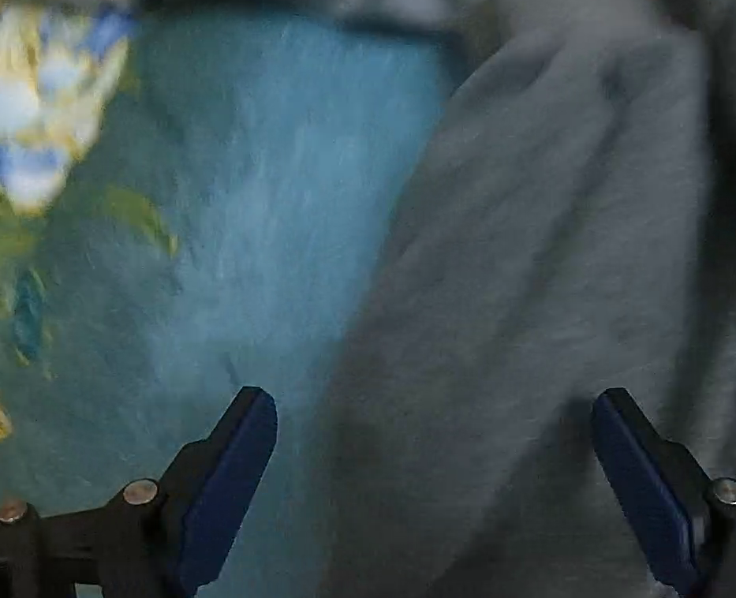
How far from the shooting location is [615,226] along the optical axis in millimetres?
110

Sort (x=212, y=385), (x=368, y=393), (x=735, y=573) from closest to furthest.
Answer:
(x=735, y=573)
(x=368, y=393)
(x=212, y=385)

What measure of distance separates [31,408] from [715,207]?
0.255 metres

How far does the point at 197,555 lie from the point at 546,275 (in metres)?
0.099

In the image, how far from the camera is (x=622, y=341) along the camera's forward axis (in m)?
0.108

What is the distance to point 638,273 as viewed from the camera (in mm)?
107

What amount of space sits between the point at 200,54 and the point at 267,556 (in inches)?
7.73

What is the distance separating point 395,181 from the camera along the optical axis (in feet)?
0.550

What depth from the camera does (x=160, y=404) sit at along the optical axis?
0.513 feet

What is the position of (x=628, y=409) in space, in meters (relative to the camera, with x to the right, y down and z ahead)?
(0.055, 0.025, 0.091)

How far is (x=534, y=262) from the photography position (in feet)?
0.385

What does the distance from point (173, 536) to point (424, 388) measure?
0.241 feet

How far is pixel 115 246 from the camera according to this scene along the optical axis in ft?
0.563

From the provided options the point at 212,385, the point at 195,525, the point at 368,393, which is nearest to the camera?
the point at 195,525

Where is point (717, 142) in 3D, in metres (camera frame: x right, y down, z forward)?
(0.096, -0.042, 0.103)

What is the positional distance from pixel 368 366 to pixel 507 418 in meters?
0.041

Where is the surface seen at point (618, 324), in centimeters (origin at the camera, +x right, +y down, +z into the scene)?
(6.1, 0.7, 10.8)

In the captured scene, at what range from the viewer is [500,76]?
13.2 cm

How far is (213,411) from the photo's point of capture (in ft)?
0.505

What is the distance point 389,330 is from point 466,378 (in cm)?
2.6

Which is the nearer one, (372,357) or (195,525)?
(195,525)

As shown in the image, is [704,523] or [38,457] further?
[38,457]
